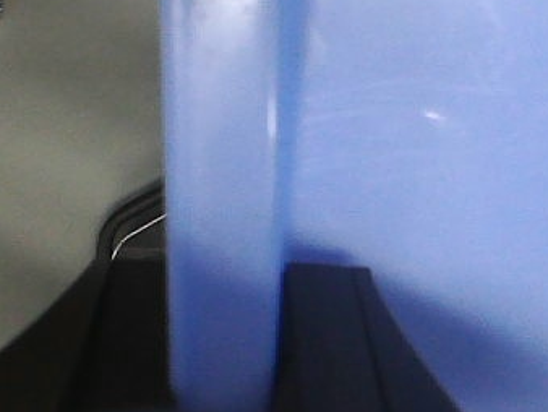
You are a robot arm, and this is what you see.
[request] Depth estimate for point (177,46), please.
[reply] 8.8 cm
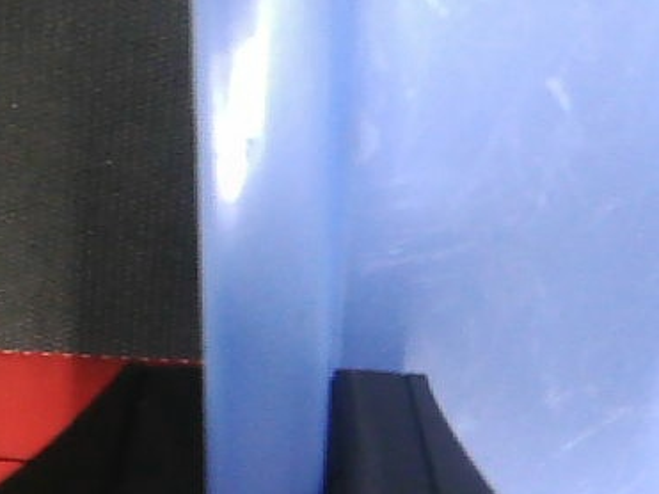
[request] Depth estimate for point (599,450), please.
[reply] 15.3 cm
